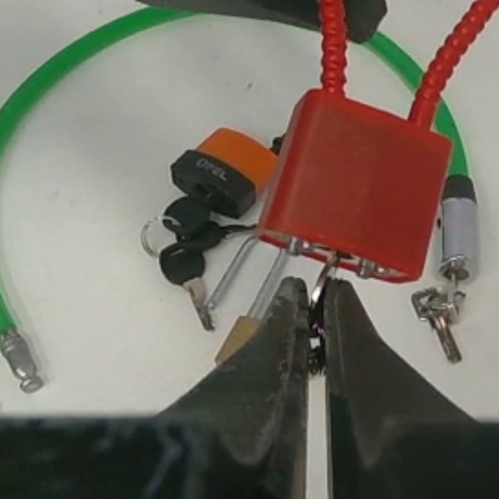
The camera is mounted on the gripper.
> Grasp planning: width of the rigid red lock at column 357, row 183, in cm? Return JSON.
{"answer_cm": 3.2}
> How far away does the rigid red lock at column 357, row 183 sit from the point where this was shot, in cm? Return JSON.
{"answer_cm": 13.7}
